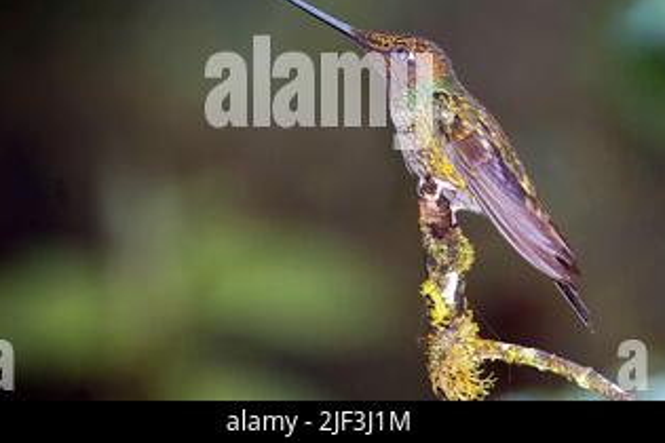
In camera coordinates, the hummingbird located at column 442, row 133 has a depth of 45.9 cm.
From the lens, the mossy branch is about 47.6 cm away.
